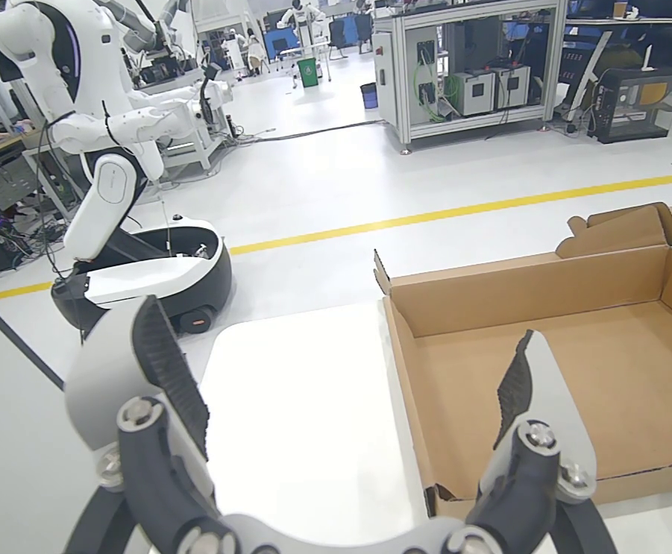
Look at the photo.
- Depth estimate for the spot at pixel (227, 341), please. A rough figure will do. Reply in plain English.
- It's about 0.5 m away.
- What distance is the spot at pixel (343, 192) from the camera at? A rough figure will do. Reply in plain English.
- Approximately 2.6 m.
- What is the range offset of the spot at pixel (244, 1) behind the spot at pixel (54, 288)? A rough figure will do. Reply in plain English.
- by 5.1 m
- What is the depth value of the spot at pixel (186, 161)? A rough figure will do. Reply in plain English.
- Depth: 3.5 m.
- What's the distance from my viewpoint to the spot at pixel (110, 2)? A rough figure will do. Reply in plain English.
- Looks like 2.7 m.
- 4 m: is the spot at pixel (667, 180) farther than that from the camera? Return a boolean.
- false
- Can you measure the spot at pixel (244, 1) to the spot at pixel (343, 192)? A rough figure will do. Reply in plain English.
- About 6.0 m.
